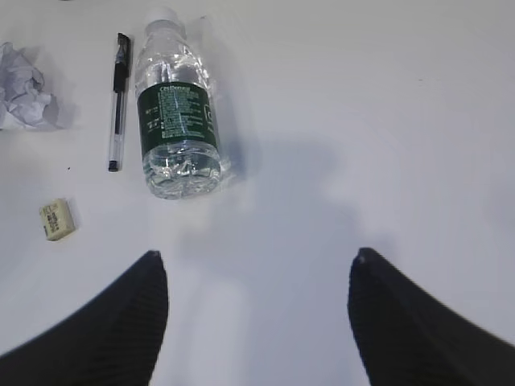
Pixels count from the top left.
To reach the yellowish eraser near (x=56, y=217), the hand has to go left.
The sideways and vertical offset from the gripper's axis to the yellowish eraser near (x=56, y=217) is 172 millimetres to the left and 105 millimetres down.
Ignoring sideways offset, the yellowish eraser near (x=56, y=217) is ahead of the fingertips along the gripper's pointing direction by 212 millimetres.
